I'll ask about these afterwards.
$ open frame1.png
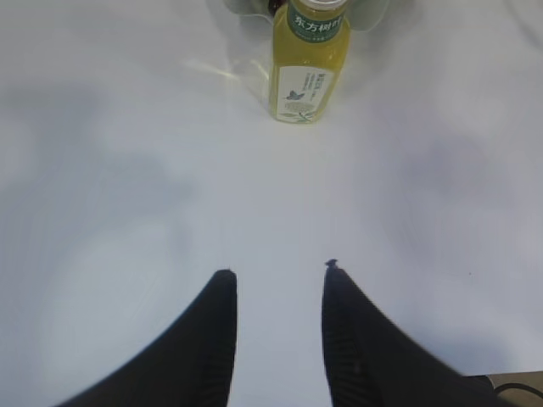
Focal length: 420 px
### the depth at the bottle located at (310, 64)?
It's 12.8 in away.

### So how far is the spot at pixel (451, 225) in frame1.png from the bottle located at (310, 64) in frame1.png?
Best guess: 9.3 in.

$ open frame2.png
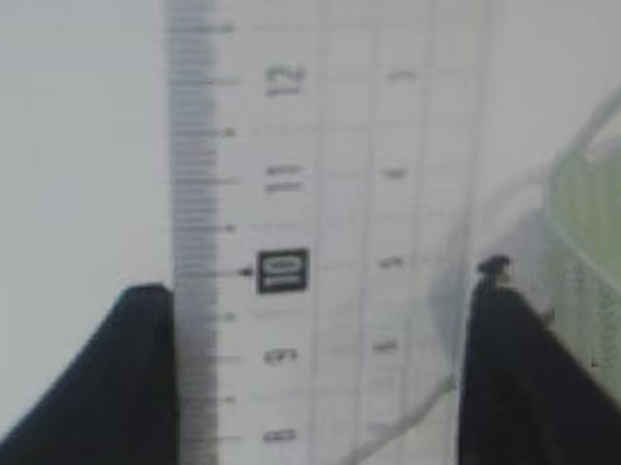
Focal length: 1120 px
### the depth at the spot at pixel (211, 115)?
Depth: 4.1 in.

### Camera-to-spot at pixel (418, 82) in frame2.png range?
Maybe 4.2 in.

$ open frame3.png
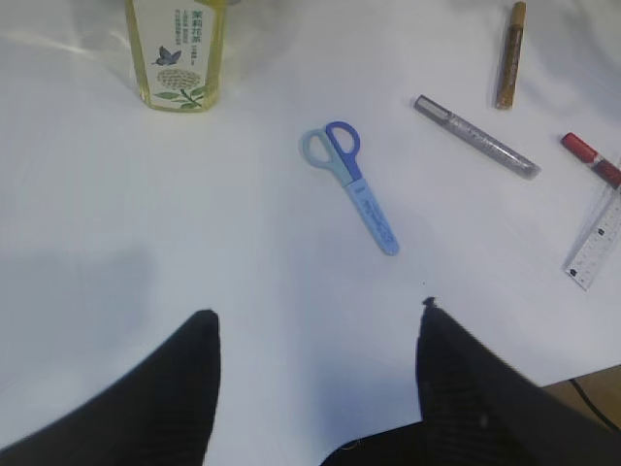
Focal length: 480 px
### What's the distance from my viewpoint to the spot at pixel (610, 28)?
I'd estimate 20.9 in.

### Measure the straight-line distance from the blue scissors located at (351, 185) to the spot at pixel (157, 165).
~6.0 in

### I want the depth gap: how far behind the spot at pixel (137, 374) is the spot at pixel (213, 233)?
That's about 10.6 in.

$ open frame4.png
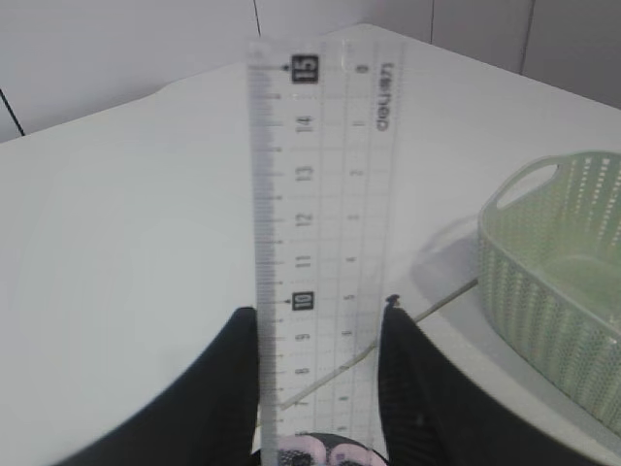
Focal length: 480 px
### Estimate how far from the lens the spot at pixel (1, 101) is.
The spot at pixel (1, 101) sits about 26.5 in away.

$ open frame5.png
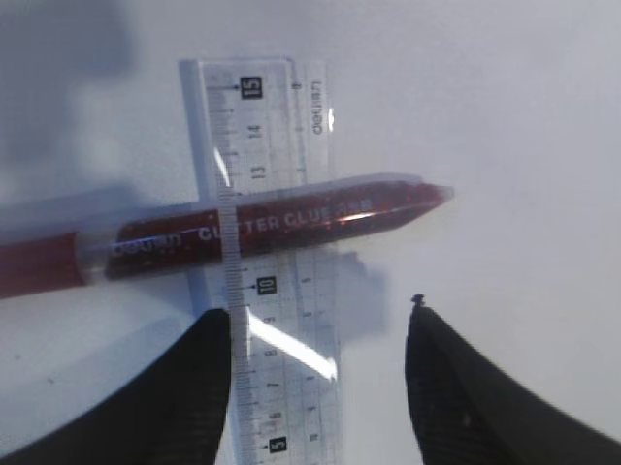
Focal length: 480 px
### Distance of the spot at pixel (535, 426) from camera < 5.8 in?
yes

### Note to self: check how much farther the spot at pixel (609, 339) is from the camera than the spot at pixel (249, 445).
Something like 0.9 in.

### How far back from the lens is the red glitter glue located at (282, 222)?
Close to 4.8 in.

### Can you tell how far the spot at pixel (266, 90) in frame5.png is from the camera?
I'd estimate 4.7 in.

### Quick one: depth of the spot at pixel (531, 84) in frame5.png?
I'd estimate 5.6 in.

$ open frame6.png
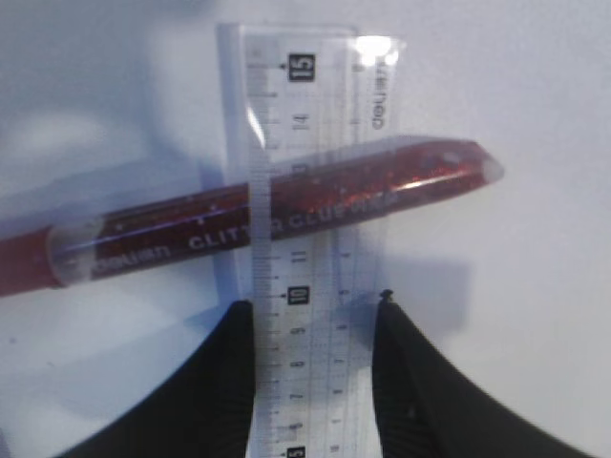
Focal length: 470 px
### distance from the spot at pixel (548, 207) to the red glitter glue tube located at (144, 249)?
Around 3.7 in.

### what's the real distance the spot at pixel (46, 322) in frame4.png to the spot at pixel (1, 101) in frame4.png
Straight line: 16.6 in.

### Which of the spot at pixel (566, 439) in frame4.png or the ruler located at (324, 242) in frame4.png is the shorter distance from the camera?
The ruler located at (324, 242) in frame4.png, by the look of it.

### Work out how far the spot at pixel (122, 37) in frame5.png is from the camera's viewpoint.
4.6 in.

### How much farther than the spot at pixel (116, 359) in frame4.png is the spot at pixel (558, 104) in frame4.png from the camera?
9.1 in, approximately.

